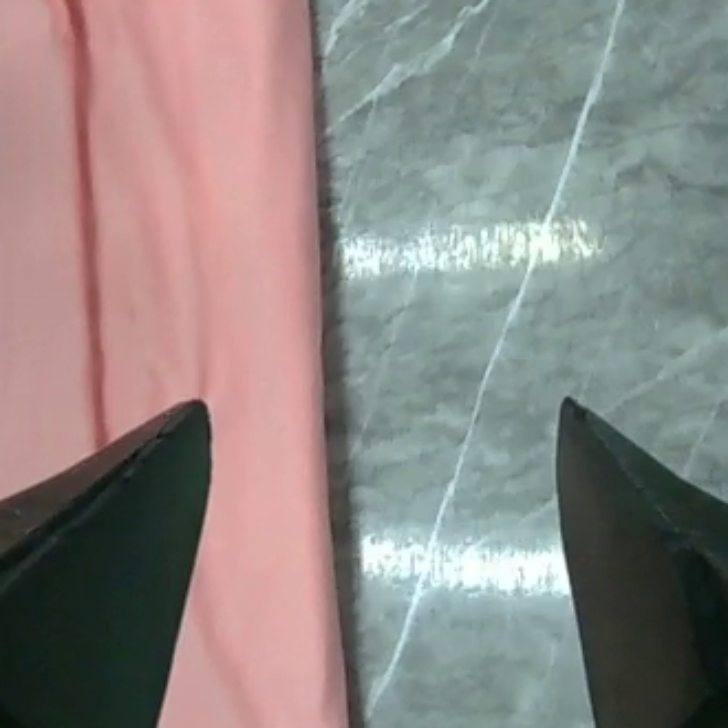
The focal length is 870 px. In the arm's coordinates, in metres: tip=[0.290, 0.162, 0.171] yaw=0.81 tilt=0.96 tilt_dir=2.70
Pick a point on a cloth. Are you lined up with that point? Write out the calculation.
Cloth: at (106, 58)
Where the gripper would land if it went straight down: (596, 381)
Error right in the image ≈ -0.214 m
Error up in the image ≈ 0.139 m
Image right, in the arm's axes = (cos(yaw), sin(yaw)) = (cos(0.81), sin(0.81)) = (0.689, 0.724)
Image up, in the arm's axes = (-sin(yaw), cos(yaw)) = (-0.724, 0.689)
Move = error right × image right + error up × image up = -0.214 × (0.689, 0.724) + 0.139 × (-0.724, 0.689) = (-0.248, -0.059) m
Goal = tip + move = (0.290, 0.162) + (-0.248, -0.059) = (0.042, 0.103) m
Length of the move = √((-0.248)² + (-0.059)²) = 0.255 m
Lined up (within 0.02 m)? 0.255 ≥ 0.02, so no
